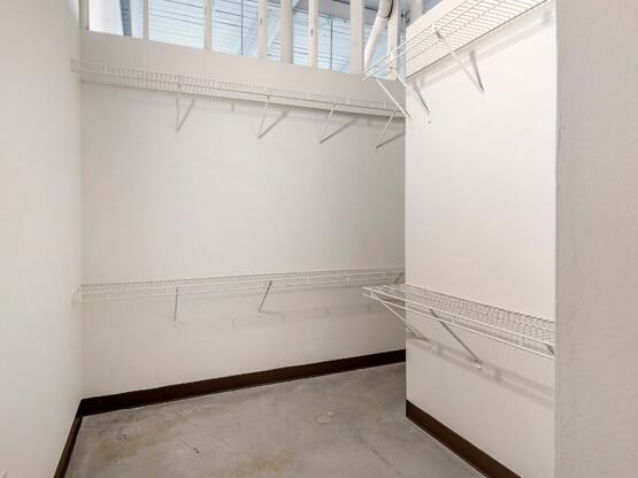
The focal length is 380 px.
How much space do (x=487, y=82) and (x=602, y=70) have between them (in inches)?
57.2

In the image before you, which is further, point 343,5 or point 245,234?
point 343,5

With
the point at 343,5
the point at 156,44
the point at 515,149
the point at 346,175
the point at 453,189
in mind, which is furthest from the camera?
the point at 343,5

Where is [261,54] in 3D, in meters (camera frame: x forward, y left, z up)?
(2.69, 0.41, 1.30)

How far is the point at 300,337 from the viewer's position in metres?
2.77

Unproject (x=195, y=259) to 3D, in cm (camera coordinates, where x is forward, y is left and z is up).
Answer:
(243, 79, -13)

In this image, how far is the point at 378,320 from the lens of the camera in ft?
10.1

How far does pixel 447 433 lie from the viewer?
197 centimetres

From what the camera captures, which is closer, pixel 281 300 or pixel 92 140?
pixel 92 140

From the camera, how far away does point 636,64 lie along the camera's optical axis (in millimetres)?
393

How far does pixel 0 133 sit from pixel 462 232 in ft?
5.91

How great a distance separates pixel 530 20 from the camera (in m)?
1.52

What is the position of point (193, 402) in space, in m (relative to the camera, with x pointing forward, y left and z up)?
(2.34, 0.78, -1.02)

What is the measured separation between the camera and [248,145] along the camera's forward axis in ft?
8.40

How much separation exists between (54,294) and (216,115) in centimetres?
145

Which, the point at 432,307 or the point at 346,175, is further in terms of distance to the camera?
the point at 346,175

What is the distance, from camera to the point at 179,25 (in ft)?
13.1

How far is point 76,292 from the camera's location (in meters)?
1.96

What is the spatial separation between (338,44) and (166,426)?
414 centimetres

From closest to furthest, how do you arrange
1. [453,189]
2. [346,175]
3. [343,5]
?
[453,189] < [346,175] < [343,5]

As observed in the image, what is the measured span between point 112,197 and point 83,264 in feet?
1.39

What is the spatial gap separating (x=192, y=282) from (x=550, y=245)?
1923mm

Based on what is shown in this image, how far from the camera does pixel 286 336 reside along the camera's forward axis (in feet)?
8.93
